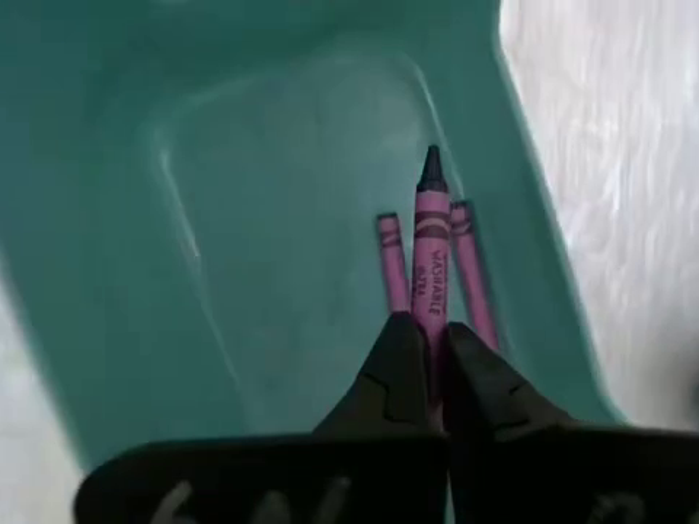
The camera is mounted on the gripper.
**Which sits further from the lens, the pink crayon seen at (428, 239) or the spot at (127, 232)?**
spot at (127, 232)

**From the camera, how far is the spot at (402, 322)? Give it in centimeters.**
9.9

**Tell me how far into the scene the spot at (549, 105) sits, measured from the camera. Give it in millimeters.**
224

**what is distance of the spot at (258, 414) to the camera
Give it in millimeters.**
196

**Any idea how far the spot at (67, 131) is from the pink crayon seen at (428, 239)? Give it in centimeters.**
11.5

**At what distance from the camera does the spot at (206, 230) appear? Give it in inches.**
7.5

